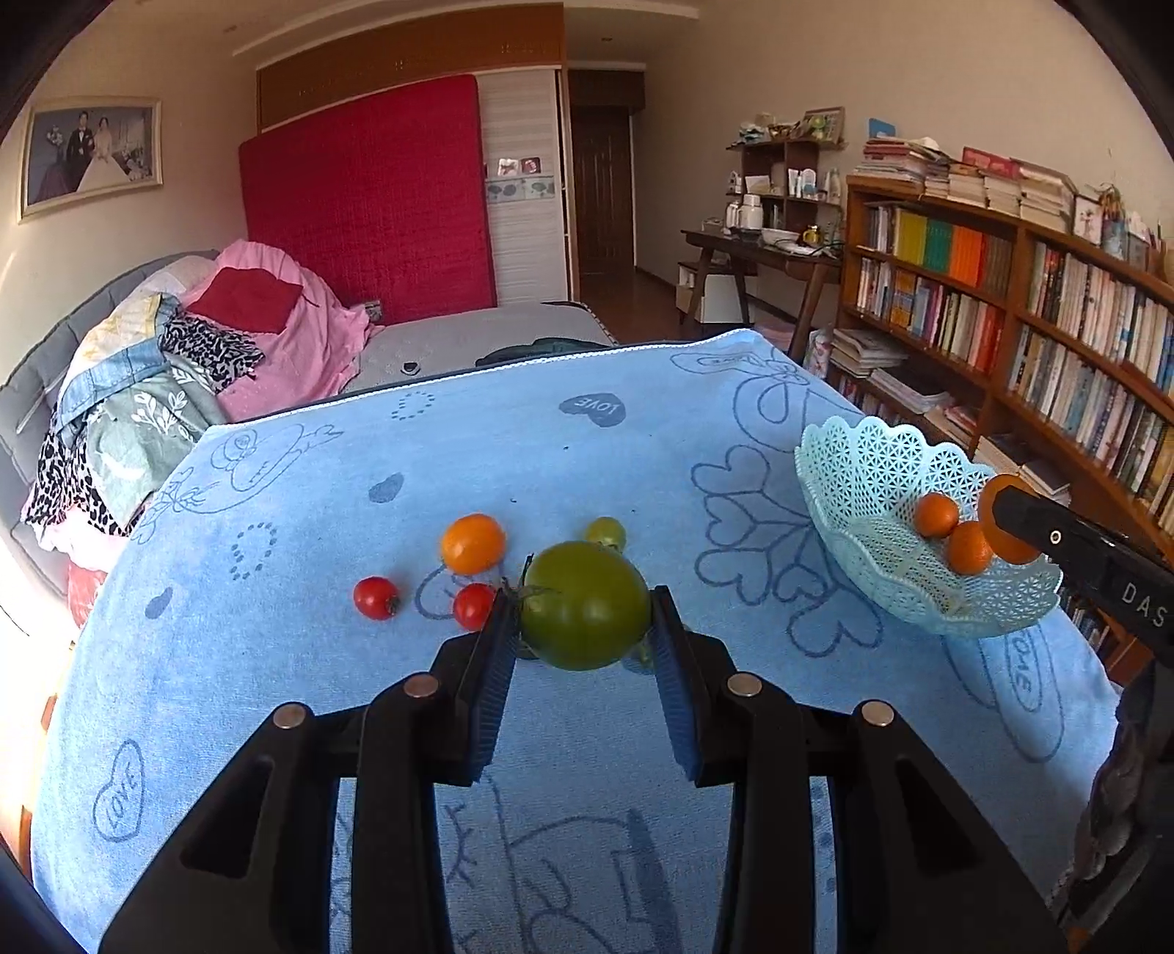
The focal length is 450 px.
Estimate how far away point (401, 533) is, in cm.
31.4
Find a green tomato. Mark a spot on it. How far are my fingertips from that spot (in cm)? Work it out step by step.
Where the fingertips would meet: pixel (581, 602), depth ~ 13.1 cm
Green tomato: pixel (584, 606), depth ~ 10.2 cm
Ahead = object depth - fingertip depth = 10.2 - 13.1 = -2.9 cm
Right of the fingertips ~ 0.1 cm
Down from the fingertips ~ -0.7 cm
Total distance = sqrt(ahead**2 + right**2 + down**2) = sqrt((-2.9)**2 + 0.1**2 + (-0.7)**2) = 3.0 cm
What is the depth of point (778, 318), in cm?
235.2
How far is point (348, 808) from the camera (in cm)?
13.6
